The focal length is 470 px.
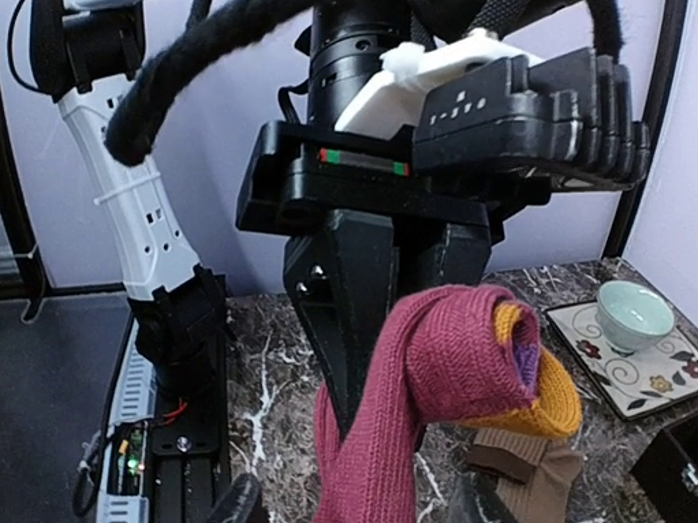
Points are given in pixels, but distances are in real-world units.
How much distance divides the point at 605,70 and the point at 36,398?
1.941 feet

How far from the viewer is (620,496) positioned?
0.38m

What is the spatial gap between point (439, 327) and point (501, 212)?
0.07 m

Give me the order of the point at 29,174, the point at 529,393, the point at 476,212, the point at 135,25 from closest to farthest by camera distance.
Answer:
the point at 529,393 < the point at 476,212 < the point at 135,25 < the point at 29,174

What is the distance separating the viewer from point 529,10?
150 mm

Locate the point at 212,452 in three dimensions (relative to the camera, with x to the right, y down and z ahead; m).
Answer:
(-0.133, 0.186, 0.417)

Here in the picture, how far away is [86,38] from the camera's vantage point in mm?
304

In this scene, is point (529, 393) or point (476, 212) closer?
point (529, 393)

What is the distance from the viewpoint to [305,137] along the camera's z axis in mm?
138

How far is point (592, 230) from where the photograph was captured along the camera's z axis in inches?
31.29

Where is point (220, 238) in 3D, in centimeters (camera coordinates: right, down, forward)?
(-18.0, -3.2, 64.1)

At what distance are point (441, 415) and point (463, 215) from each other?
66mm

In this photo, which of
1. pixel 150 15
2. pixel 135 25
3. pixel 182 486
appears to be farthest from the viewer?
pixel 150 15

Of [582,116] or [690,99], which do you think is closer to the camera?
[582,116]

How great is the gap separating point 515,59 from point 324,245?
3.25 inches

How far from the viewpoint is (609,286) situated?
0.58 m

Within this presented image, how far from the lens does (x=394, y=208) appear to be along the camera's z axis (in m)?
0.14

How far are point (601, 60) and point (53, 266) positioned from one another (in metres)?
0.72

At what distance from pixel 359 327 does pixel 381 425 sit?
3.1cm

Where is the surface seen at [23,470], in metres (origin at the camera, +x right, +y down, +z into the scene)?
(-0.333, 0.213, 0.366)

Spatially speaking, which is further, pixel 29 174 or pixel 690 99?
pixel 690 99

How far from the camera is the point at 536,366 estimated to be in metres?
0.12

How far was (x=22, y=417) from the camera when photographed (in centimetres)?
42.2
